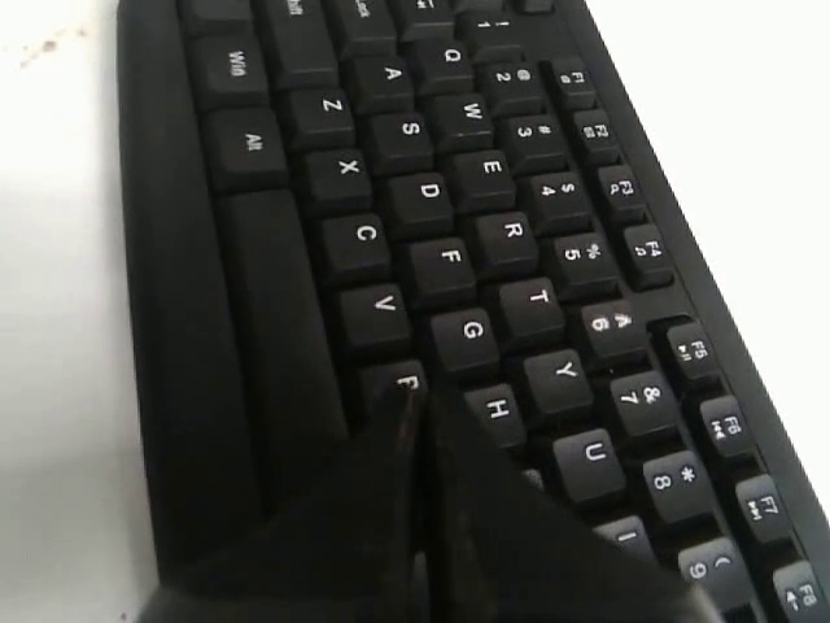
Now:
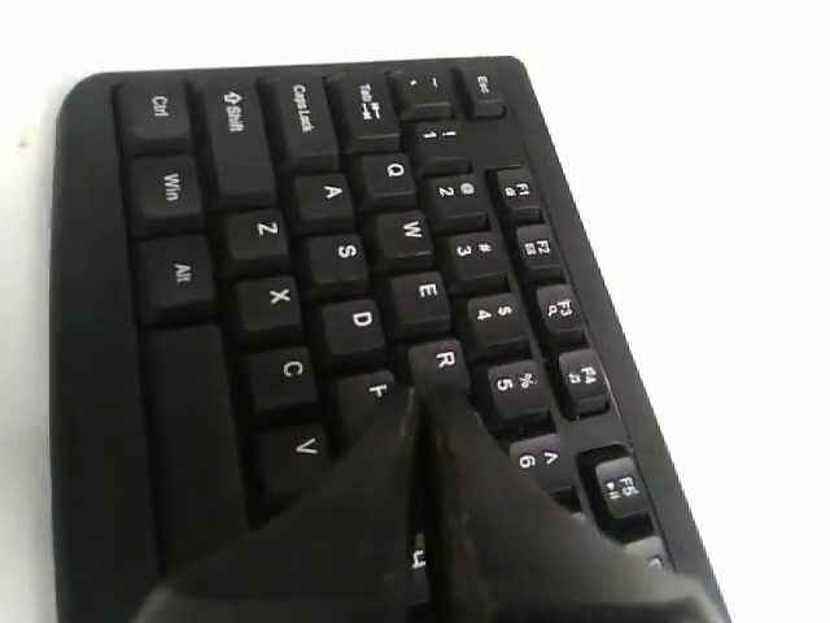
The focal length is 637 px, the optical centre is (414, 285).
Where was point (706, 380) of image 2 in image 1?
[759, 271]
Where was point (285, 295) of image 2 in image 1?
[354, 166]
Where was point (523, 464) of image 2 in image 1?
[596, 326]
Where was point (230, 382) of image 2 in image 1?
[306, 245]
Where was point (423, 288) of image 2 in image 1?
[487, 165]
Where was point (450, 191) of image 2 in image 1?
[507, 76]
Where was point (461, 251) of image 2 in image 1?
[521, 132]
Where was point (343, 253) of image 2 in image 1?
[407, 130]
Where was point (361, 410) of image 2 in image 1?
[435, 273]
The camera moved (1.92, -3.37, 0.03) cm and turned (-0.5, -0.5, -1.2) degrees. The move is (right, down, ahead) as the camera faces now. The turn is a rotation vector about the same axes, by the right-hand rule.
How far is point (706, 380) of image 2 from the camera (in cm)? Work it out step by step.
Match in image 1: (759, 271)
Lens distortion: small
Corrected for the turn = (759, 271) rotated by (0.5, 0.5, 1.2) degrees = (767, 273)
Shift in y = 273 - 380 = -107 px
Pixels from centre = 273 - 285 = -12 px
Depth = (focal length * move down - pixels from centre * move ahead) / shift = (637 * (-3.37) - (-12) * 0.03) / (-107) = (-2146.69 - (-0.36)) / (-107) = -2146.33 / (-107) = 20.1 cm
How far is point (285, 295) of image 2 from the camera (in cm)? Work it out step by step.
Match in image 1: (354, 166)
Lens distortion: small
Corrected for the turn = (354, 166) rotated by (0.5, 0.5, 1.2) degrees = (362, 159)
Shift in y = 159 - 295 = -136 px
Pixels from centre = 159 - 285 = -126 px
Depth = (focal length * move down - pixels from centre * move ahead) / shift = (637 * (-3.37) - (-126) * 0.03) / (-136) = (-2146.69 - (-3.78)) / (-136) = -2142.91 / (-136) = 15.8 cm
